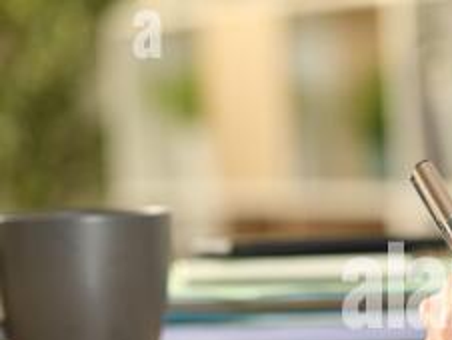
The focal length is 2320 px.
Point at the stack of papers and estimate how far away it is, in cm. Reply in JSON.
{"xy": [289, 305], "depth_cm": 146.0}
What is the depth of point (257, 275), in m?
1.517
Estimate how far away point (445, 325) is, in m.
1.225
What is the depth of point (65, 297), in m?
1.296
